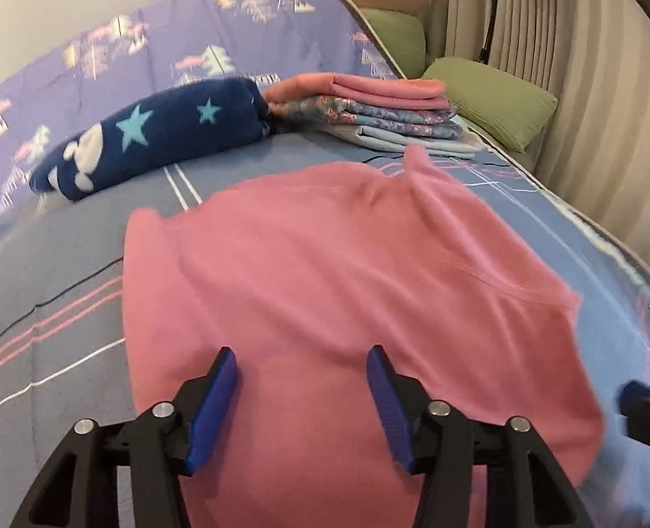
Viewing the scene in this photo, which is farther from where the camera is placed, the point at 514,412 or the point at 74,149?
the point at 74,149

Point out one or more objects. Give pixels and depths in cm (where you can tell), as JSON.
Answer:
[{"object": "pink garment", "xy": [330, 274], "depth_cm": 14.5}, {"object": "blue bedspread", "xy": [47, 265]}, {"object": "rolled navy star blanket", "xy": [156, 132], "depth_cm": 25.7}]

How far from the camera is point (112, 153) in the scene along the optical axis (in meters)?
0.257

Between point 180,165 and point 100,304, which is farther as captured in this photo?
point 180,165

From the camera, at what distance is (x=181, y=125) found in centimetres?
25.8

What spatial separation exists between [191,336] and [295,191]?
0.134m

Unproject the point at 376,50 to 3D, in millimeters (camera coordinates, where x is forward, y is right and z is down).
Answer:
(834, 199, -773)

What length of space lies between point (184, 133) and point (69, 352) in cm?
24.1

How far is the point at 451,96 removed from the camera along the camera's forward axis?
2.882 feet

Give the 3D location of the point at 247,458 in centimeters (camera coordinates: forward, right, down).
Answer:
(8.4, -2.7, 6.9)

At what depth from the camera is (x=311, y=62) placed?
0.739 m

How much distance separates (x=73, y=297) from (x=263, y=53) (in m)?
0.861

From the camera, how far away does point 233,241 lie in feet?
0.545

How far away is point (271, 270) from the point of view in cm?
14.8

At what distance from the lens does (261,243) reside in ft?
0.540

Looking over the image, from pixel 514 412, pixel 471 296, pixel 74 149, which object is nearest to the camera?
pixel 514 412

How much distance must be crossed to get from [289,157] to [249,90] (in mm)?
95

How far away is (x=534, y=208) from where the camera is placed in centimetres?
29.8
